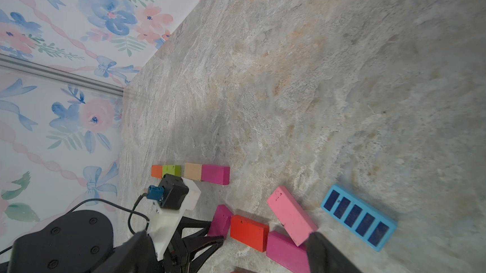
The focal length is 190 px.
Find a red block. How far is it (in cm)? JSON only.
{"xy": [249, 231], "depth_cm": 27.0}
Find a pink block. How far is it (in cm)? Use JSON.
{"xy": [283, 252], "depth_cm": 23.3}
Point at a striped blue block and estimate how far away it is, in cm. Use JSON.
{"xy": [372, 226], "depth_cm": 17.7}
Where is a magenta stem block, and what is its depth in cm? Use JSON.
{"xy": [215, 174], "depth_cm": 33.3}
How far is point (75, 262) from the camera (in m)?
0.161
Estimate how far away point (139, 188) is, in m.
0.588
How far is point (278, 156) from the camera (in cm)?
26.9
